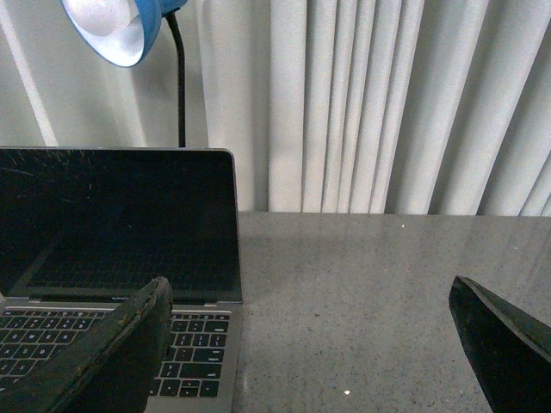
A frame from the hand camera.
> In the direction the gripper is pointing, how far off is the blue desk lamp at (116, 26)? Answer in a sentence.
The blue desk lamp at (116, 26) is 31.6 cm ahead.
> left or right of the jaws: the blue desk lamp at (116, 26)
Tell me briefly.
Looks like left.
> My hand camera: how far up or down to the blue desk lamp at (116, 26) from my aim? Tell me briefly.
5.9 cm up in the tool frame.
